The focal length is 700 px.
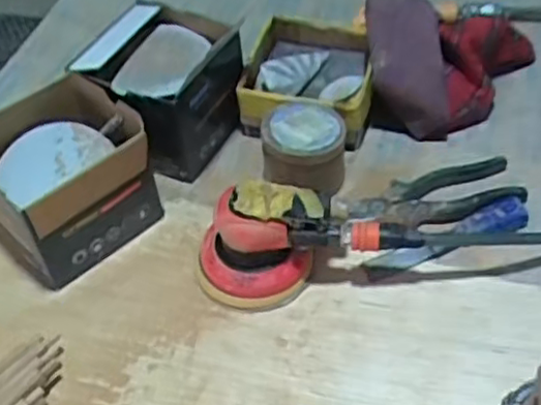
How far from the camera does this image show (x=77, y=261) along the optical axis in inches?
25.51

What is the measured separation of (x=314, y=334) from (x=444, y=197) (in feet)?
0.61

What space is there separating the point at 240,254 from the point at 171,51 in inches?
10.87

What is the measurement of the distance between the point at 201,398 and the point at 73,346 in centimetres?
12.4

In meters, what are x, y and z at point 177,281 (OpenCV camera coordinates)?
(-0.086, 0.073, 0.650)

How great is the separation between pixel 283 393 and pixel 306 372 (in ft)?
0.08

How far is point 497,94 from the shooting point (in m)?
0.73

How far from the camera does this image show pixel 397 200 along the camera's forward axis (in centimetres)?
66.6

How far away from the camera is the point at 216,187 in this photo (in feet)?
2.37

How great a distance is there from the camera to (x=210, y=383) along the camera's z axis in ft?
1.90

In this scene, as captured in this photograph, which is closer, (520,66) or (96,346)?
(96,346)

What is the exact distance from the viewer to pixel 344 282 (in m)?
0.63

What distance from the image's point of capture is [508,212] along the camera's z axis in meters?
0.64

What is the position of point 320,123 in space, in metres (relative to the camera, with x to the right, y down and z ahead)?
(0.048, -0.076, 0.671)

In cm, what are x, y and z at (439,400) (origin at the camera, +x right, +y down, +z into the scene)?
(13.3, 15.7, 54.9)

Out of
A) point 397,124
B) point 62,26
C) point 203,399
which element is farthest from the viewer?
point 62,26

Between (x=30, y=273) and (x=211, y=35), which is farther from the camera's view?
(x=211, y=35)

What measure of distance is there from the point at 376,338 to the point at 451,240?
0.11 meters

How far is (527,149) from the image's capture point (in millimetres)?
697

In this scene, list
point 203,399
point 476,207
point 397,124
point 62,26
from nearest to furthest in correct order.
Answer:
point 203,399 → point 476,207 → point 397,124 → point 62,26

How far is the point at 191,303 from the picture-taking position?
633 millimetres

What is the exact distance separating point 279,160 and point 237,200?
0.296ft

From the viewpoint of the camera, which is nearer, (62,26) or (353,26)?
(353,26)
